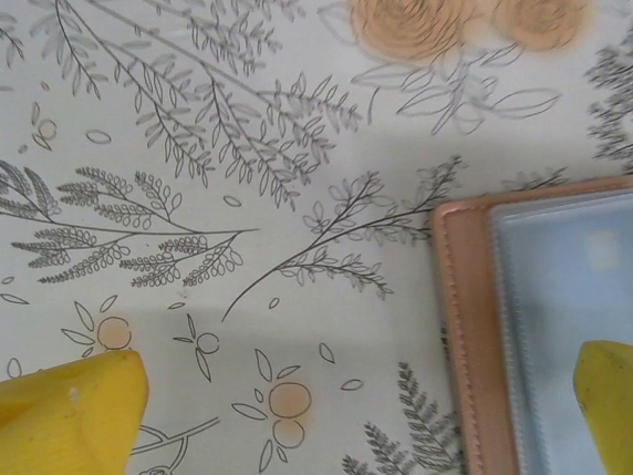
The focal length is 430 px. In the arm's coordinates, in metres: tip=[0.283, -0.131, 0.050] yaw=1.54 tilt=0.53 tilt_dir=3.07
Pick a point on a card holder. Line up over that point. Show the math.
Card holder: at (510, 435)
Where the gripper would land: (356, 332)
Gap right in the image ~ 0.046 m
Gap up in the image ~ -0.032 m
Image right, in the arm's axes = (cos(yaw), sin(yaw)) = (cos(1.54), sin(1.54)) = (0.031, 1.000)
Image up, in the arm's axes = (-sin(yaw), cos(yaw)) = (-1.000, 0.031)
Move = gap right * image right + gap up * image up = 0.046 * (0.031, 1.000) + (-0.032) * (-1.000, 0.031) = (0.033, 0.045) m
New position = tip + move = (0.283, -0.131) + (0.033, 0.045) = (0.316, -0.086) m
Distance to move = sqrt(0.033**2 + 0.045**2) = 0.056 m
Lined up already (within 0.02 m)? 0.056 >= 0.02, so no
